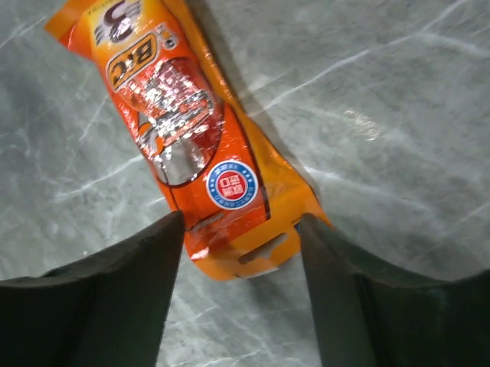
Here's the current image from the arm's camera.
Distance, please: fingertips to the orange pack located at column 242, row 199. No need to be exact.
I'd put it at 1 cm.
